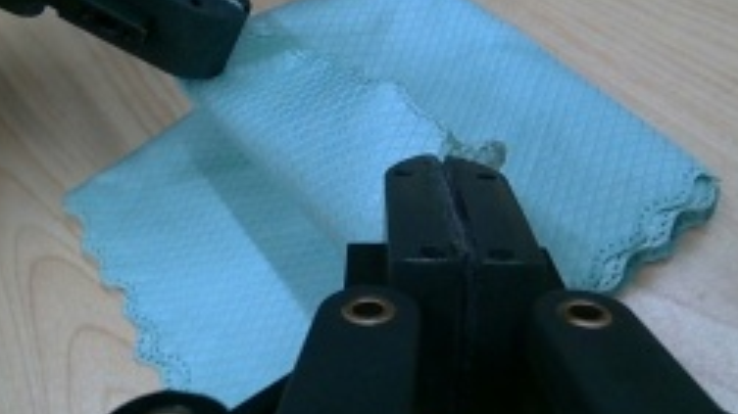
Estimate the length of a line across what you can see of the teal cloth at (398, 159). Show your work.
Physical size ~ 14.5 cm
Edge pixels: (91, 253), (606, 97)
Apparent size = sqrt((606 - 91)**2 + (253 - 97)**2) = 538 px
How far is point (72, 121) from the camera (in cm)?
21.0
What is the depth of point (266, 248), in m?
0.165
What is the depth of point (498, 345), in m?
0.078
